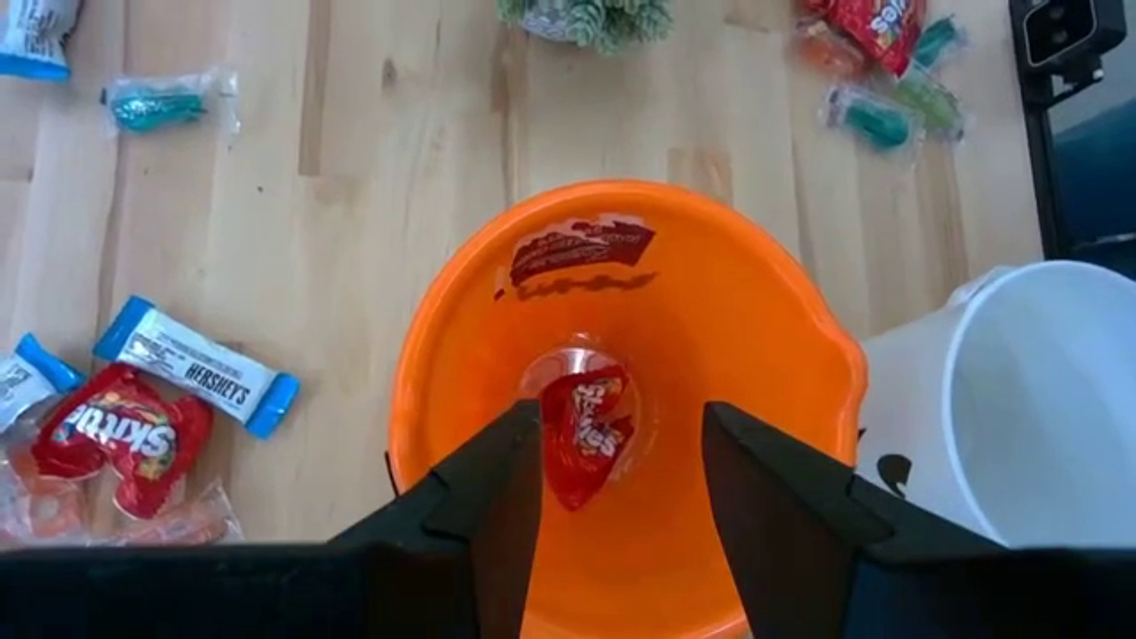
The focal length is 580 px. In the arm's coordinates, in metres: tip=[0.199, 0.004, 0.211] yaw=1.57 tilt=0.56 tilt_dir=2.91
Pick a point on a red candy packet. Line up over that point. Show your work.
Red candy packet: pixel (586, 419)
Going straight down, the gripper lands at: (537, 435)
Gap right in the image ≈ 0.025 m
Gap up in the image ≈ 0.008 m
Image right, in the arm's axes = (cos(yaw), sin(yaw)) = (cos(1.57), sin(1.57)) = (0.001, 1.000)
Image up, in the arm's axes = (-sin(yaw), cos(yaw)) = (-1.000, 0.001)
Move = gap right * image right + gap up * image up = 0.025 * (0.001, 1.000) + 0.008 * (-1.000, 0.001) = (-0.008, 0.025) m
New position = tip + move = (0.199, 0.004) + (-0.008, 0.025) = (0.191, 0.029) m
Distance to move = sqrt((-0.008)^2 + 0.025^2) = 0.026 m
Lined up before the move (within 0.02 m)? 0.026 >= 0.02, so no
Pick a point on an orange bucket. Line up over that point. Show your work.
Orange bucket: pixel (622, 263)
Going straight down, the gripper lands at: (537, 435)
Gap right in the image ≈ 0.031 m
Gap up in the image ≈ 0.077 m
Image right, in the arm's axes = (cos(yaw), sin(yaw)) = (cos(1.57), sin(1.57)) = (0.001, 1.000)
Image up, in the arm's axes = (-sin(yaw), cos(yaw)) = (-1.000, 0.001)
Move = gap right * image right + gap up * image up = 0.031 * (0.001, 1.000) + 0.077 * (-1.000, 0.001) = (-0.077, 0.031) m
New position = tip + move = (0.199, 0.004) + (-0.077, 0.031) = (0.122, 0.035) m
Distance to move = sqrt((-0.077)^2 + 0.031^2) = 0.083 m
Lined up before the move (within 0.02 m)? 0.083 >= 0.02, so no
